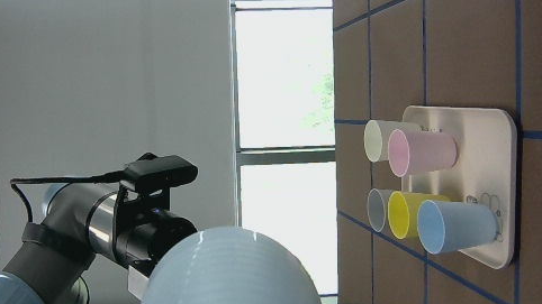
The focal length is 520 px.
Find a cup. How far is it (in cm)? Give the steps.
Position in the image: (452, 227)
Endpoints: (457, 202), (457, 249)
Size in the image = 249 - 202 = 47 px
True size ≈ 6.5 cm
Depth = focal length · true size / size in the image = 520 · 6.5 / 47 = 71.9 cm
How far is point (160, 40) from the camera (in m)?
2.35
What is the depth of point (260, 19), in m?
2.53
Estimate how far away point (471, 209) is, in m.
0.72
